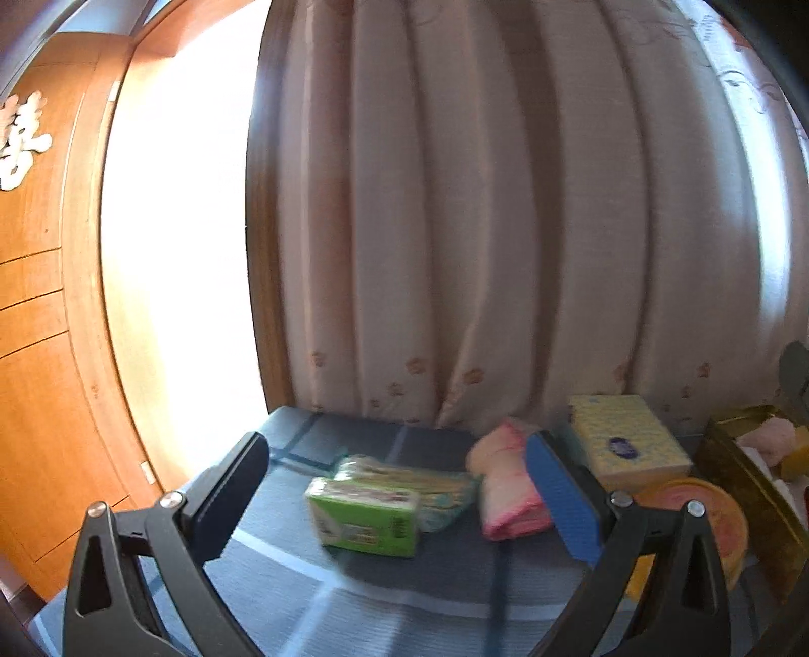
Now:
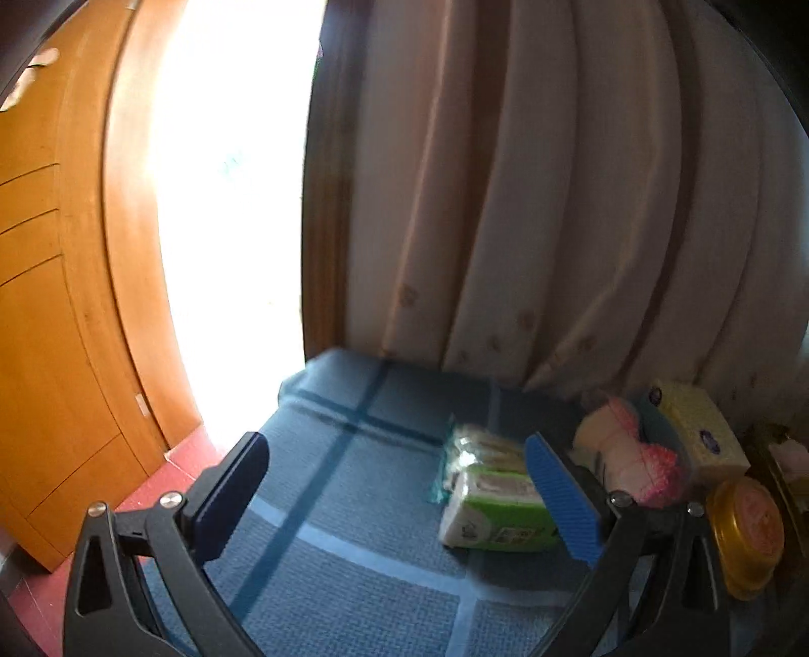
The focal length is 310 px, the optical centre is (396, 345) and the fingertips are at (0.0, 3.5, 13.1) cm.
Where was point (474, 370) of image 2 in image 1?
[386, 414]
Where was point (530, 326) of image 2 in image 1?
[422, 370]
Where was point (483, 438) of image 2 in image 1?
[366, 463]
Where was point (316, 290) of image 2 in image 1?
[268, 363]
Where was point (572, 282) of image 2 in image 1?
[451, 324]
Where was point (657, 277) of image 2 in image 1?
[535, 299]
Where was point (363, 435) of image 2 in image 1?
[282, 467]
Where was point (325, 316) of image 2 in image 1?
[276, 383]
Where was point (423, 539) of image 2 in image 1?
[306, 537]
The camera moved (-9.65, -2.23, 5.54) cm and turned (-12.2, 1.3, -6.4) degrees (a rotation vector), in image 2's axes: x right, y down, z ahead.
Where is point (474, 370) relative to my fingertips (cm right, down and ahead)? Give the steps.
Match in image 1: (386, 414)
Lens distortion: small
Corrected for the turn = (386, 414) rotated by (12.2, -1.3, 6.4) degrees = (375, 345)
Shift in x = 375 − 474 = -99 px
Pixels from centre = 375 − 396 = -21 px
Depth = (focal length × move right − pixels from centre × move ahead) / shift = (310 × (-9.65) − (-21) × 5.54) / (-99) = (-2991.5 − (-116.34)) / (-99) = -2875.16 / (-99) = 29.0 cm
Right of the camera ≈ 7.5 cm
Down from the camera ≈ 2.4 cm
Offset = (right, down, depth) − fingertips = (7.5, 2.4, 29.0) − (0.0, 3.5, 13.1) = (7.5, -1.1, 15.9) cm
Between the fingers? no
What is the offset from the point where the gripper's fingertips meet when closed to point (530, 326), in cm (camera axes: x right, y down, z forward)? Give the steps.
Match in image 1: (422, 370)
Lens distortion: too large to triangulate
Depth by eye ≈ 25.1 cm
Right of the camera ≈ 11.6 cm
Down from the camera ≈ -1.6 cm
Offset = (right, down, depth) − fingertips = (11.6, -1.6, 25.1) − (0.0, 3.5, 13.1) = (11.6, -5.1, 12.0) cm
Between the fingers? no
